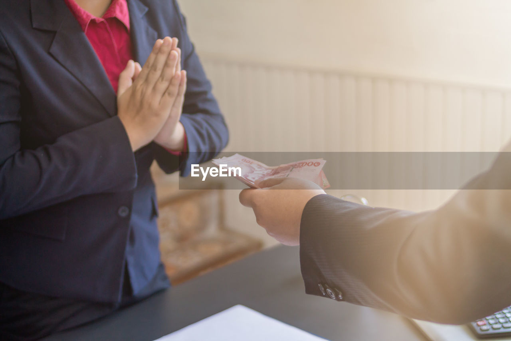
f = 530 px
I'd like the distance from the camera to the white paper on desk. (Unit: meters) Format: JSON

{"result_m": 0.700}

